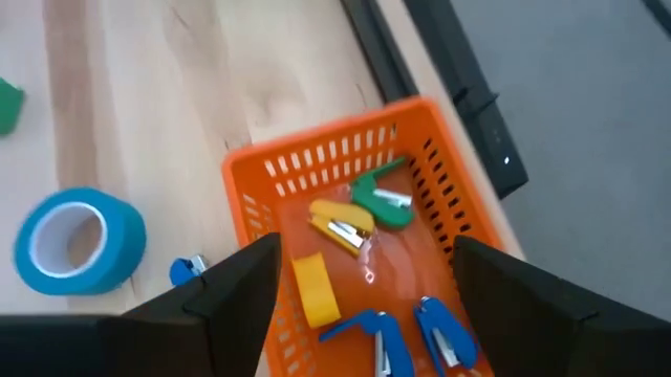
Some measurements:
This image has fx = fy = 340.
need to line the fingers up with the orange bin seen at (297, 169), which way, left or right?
Left
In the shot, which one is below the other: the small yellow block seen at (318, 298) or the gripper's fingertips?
The small yellow block seen at (318, 298)
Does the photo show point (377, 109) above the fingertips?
Yes
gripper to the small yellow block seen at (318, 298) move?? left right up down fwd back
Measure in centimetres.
2.0cm left; 6.0cm down; 5.0cm forward
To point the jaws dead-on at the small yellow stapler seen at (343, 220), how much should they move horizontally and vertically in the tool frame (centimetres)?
0.6cm left; 3.0cm down
